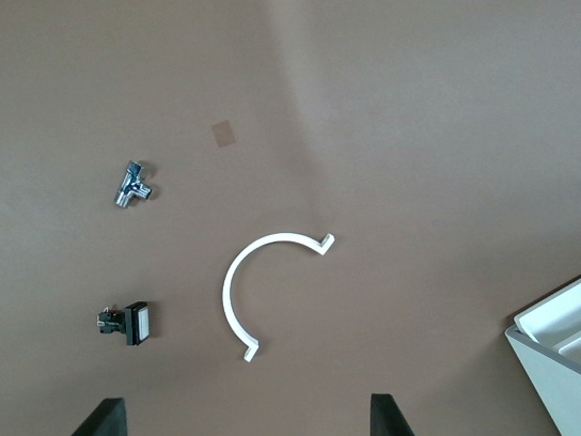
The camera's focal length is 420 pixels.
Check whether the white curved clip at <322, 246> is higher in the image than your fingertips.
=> Yes.
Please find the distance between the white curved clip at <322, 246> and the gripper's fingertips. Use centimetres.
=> Around 37.8 cm.
